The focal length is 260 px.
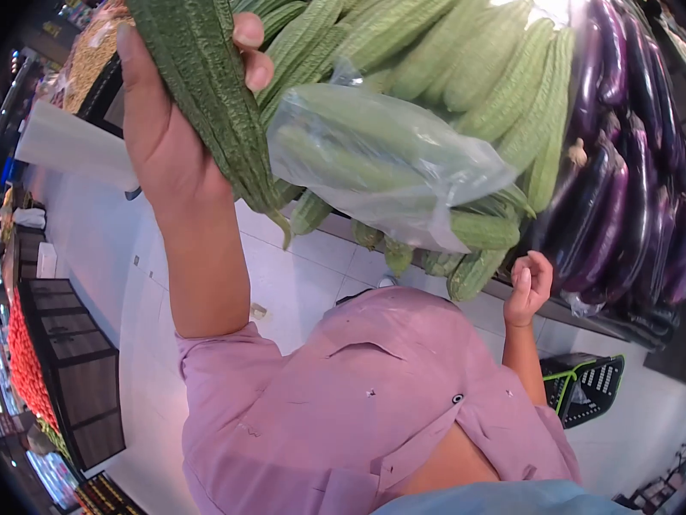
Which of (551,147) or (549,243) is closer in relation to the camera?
(551,147)

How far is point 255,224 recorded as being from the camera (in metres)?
1.382

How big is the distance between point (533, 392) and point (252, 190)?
48.0cm

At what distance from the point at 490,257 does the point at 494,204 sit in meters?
0.099

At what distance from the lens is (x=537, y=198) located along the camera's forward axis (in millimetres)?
288

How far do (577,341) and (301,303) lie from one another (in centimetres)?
168.2

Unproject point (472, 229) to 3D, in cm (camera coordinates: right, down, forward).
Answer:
(14.6, -3.2, 27.1)

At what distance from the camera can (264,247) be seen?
1396 mm

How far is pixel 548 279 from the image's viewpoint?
285mm

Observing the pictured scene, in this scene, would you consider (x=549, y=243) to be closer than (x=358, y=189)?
No

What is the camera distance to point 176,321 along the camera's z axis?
0.240 m

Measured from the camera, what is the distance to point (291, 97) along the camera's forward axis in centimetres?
27.0

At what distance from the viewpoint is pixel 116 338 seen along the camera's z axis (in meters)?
1.578

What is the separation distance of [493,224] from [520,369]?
25.8cm

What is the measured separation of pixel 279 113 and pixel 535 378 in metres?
0.557

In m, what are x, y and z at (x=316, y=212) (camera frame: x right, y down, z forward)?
(-0.041, -0.068, 0.394)

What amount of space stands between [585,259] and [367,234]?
36.7cm

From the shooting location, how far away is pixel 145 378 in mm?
1552

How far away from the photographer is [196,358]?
0.220 meters

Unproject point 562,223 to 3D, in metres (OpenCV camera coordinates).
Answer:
(0.353, -0.057, 0.313)
